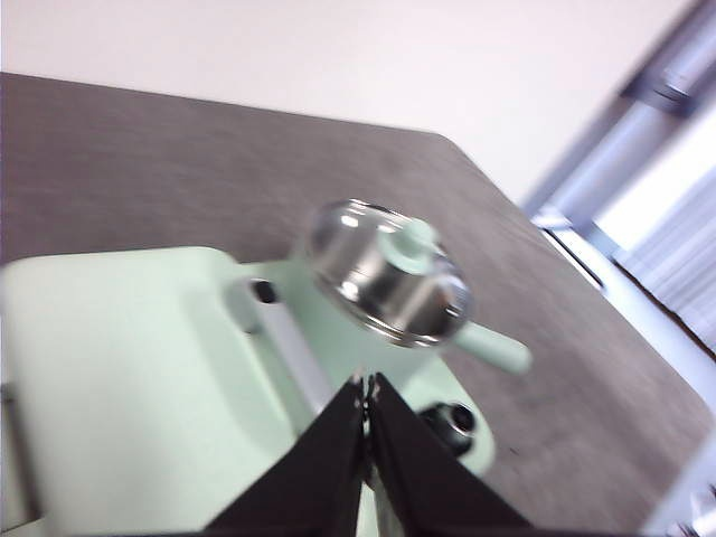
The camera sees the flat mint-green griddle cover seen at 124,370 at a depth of 30.9 centimeters.
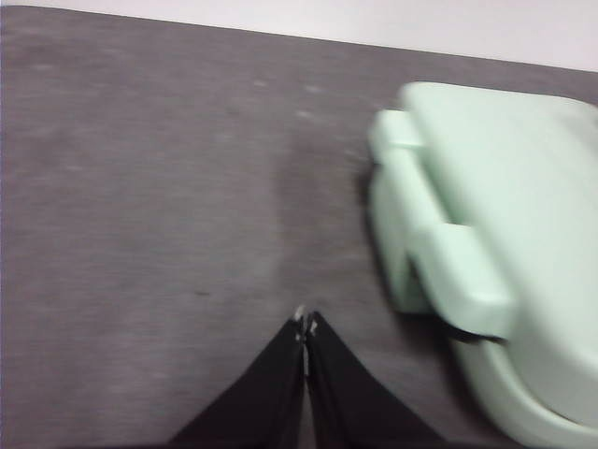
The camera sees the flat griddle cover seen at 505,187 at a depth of 22.6 centimeters.
